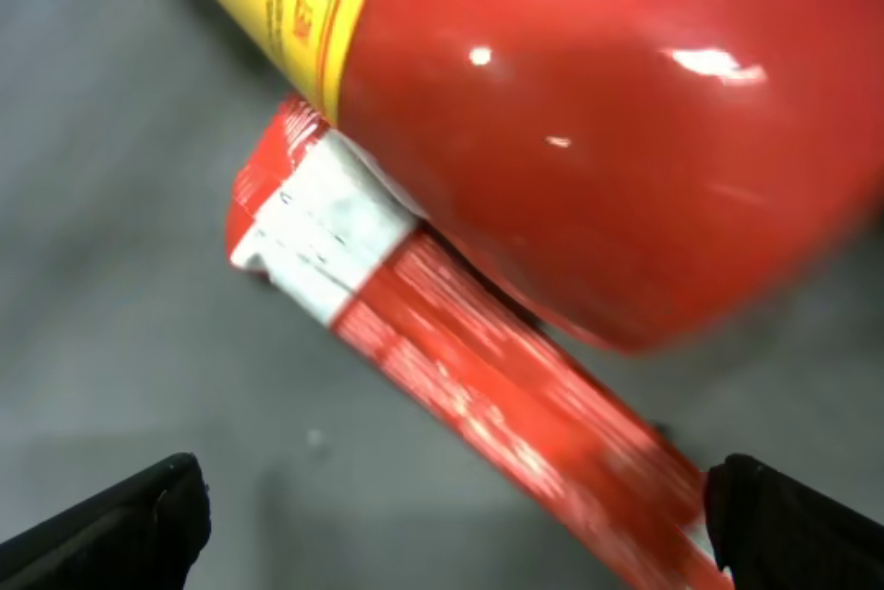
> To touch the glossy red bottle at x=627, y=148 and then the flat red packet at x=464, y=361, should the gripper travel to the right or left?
Left
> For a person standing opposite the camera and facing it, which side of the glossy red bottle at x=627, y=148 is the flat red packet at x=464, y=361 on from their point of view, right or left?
Right
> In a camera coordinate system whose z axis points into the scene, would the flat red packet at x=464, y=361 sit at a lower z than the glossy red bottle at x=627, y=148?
No
